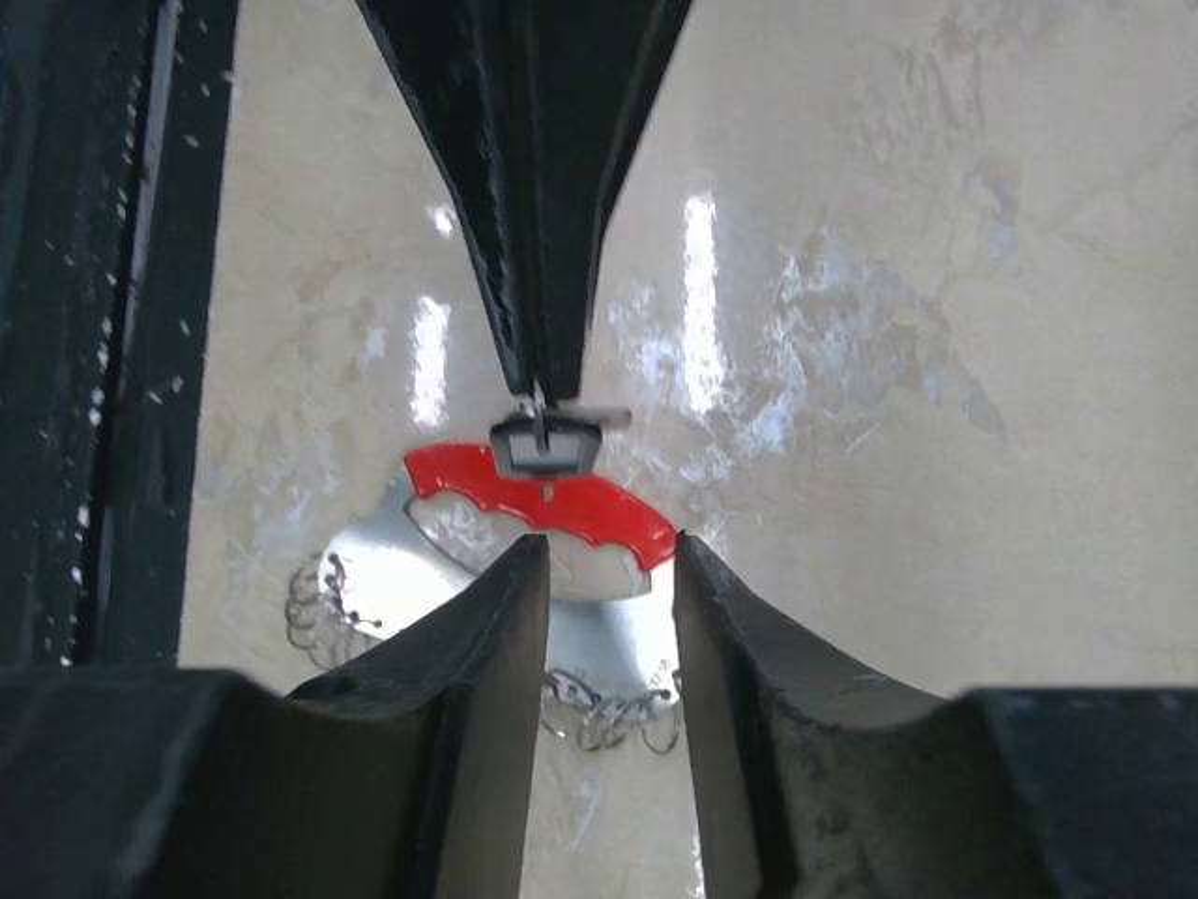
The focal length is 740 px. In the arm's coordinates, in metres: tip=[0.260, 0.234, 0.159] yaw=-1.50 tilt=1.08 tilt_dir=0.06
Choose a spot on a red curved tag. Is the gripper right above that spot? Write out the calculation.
Red curved tag: pixel (588, 506)
Where the gripper would land: (603, 579)
Gap right in the image ≈ -0.007 m
Gap up in the image ≈ 0.029 m
Image right, in the arm's axes = (cos(yaw), sin(yaw)) = (cos(-1.50), sin(-1.50)) = (0.071, -0.997)
Image up, in the arm's axes = (-sin(yaw), cos(yaw)) = (0.997, 0.071)
Move = gap right · image right + gap up · image up = -0.007 · (0.071, -0.997) + 0.029 · (0.997, 0.071) = (0.028, 0.009) m
Target = tip + move = (0.260, 0.234) + (0.028, 0.009) = (0.288, 0.243) m
Length of the move = √(0.028² + 0.009²) = 0.029 m
Lined up (within 0.02 m)? 0.029 ≥ 0.02, so no
